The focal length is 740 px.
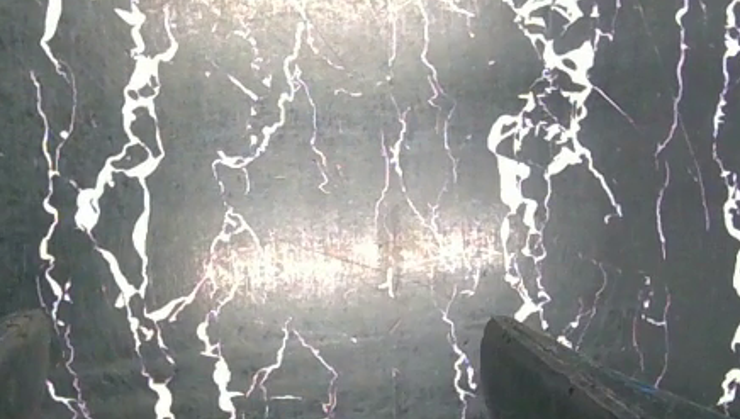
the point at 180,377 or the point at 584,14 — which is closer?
the point at 180,377

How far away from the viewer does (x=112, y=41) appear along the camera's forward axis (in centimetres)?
33.8

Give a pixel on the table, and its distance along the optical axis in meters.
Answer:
(297, 136), 0.370 meters

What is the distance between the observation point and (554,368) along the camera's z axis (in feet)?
0.387

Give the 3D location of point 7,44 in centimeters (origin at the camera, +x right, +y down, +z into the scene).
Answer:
(-16.9, -7.7, 32.6)

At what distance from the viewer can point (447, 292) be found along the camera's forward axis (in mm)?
406

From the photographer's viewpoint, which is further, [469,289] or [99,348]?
[469,289]

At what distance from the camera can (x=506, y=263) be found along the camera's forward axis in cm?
41.2

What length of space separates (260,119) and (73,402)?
0.577 feet

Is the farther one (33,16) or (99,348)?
(99,348)

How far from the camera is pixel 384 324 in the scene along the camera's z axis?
400 millimetres

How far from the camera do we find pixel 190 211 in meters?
0.361

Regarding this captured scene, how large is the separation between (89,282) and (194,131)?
9.3cm

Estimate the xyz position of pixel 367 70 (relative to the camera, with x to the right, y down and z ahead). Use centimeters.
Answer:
(-0.3, -6.9, 37.4)

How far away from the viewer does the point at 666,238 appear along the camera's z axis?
1.427 ft

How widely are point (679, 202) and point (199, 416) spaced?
0.290m

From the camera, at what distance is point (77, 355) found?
0.358 metres

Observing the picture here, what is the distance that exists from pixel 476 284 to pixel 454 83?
0.108m
